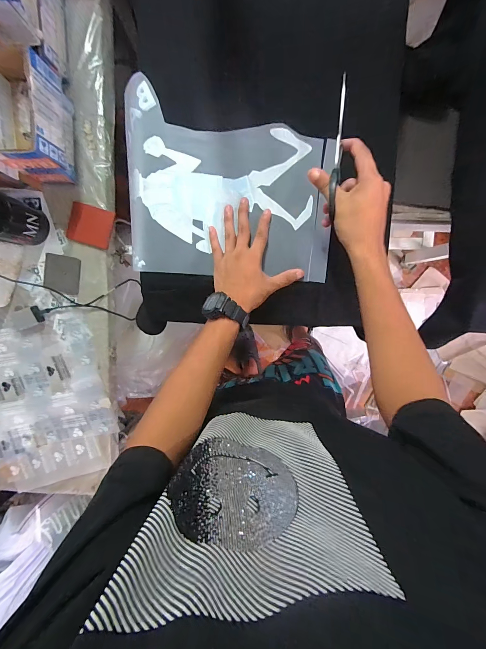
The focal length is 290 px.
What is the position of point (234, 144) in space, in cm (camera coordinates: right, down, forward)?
(-1.3, -28.0, 44.9)

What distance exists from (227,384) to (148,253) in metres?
0.348

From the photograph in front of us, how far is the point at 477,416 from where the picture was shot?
1.339 meters

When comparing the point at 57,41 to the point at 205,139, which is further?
the point at 57,41

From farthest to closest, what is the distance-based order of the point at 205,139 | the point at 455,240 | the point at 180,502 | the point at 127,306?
the point at 127,306 > the point at 455,240 > the point at 205,139 > the point at 180,502

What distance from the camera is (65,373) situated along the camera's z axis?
651 mm

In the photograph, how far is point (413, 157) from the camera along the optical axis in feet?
1.762

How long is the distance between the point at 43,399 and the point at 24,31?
0.683 metres

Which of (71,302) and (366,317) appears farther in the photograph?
(71,302)

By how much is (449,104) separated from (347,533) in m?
0.670

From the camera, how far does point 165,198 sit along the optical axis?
0.466 metres

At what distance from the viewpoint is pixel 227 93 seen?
1.449 ft

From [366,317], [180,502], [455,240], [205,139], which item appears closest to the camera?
[180,502]

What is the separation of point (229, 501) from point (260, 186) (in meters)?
0.431

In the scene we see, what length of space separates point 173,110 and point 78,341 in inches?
19.22

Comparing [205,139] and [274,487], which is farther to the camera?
[205,139]

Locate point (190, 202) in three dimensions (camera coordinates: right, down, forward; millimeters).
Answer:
(-85, -196, 464)

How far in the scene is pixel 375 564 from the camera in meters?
0.213

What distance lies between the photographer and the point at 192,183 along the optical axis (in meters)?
0.460

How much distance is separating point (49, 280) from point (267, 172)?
51.7 cm

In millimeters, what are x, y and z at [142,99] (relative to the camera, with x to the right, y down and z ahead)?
(-157, -351, 450)

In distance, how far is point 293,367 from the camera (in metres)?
0.684

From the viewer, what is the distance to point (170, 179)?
46.1 cm
